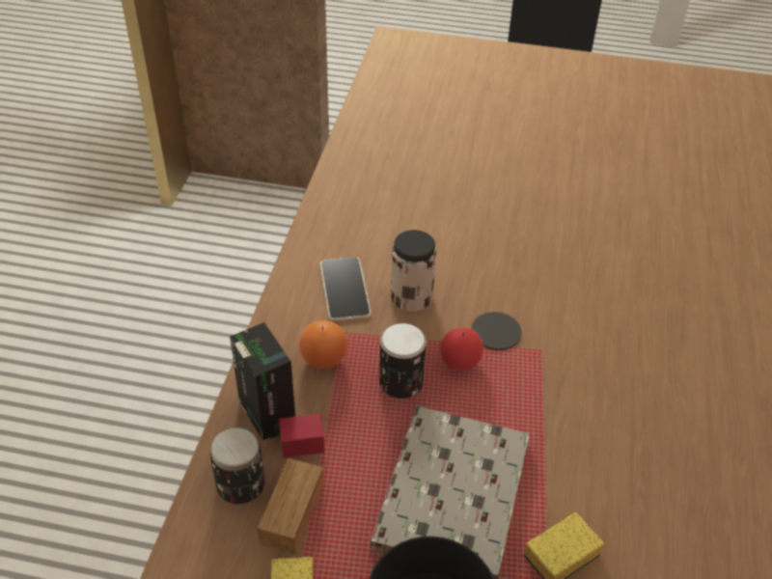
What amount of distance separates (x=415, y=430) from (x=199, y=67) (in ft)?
6.514

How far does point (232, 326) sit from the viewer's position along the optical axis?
284.1 cm

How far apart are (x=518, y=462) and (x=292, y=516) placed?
1.158 feet

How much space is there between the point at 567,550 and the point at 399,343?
1.322 feet

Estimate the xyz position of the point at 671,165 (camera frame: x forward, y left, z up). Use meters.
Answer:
(1.981, -0.615, 0.268)

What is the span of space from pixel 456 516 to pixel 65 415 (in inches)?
63.43

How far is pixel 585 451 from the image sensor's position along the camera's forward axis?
1451mm

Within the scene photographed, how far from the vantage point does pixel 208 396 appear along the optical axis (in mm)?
2648

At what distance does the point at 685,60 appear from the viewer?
4.003m

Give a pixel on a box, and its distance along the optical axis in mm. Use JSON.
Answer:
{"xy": [262, 379], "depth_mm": 1348}

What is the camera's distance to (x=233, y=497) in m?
1.352

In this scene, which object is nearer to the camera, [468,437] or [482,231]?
[468,437]

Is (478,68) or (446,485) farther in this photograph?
(478,68)

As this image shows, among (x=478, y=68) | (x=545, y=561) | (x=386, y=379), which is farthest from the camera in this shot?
(x=478, y=68)

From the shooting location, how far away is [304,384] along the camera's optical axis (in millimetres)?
1534

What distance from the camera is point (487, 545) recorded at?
130.0 cm

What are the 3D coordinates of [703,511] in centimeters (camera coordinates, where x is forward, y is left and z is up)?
(137.8, -47.6, -33.4)

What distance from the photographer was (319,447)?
142.5 centimetres
